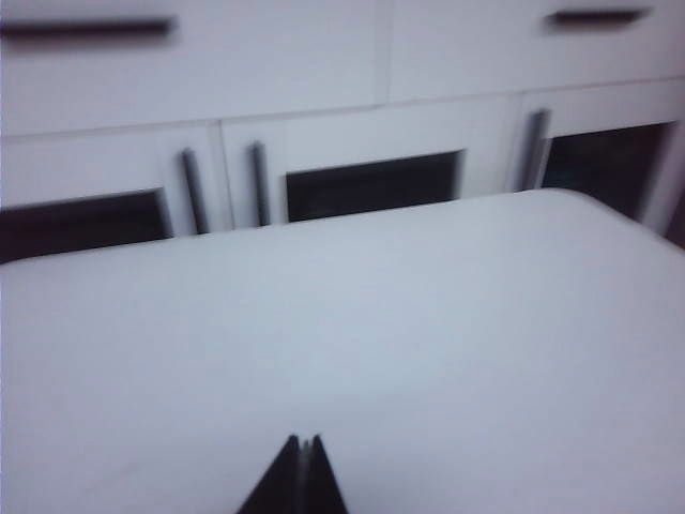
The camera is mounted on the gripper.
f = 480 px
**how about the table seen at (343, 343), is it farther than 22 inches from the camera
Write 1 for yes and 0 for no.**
0

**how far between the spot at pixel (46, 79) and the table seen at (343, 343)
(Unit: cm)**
37.2 centimeters

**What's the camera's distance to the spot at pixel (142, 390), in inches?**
14.0 inches

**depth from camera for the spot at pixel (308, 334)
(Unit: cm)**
41.0 centimeters

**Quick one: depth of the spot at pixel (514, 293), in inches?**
18.3 inches

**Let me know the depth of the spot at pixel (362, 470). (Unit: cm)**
30.4 centimeters

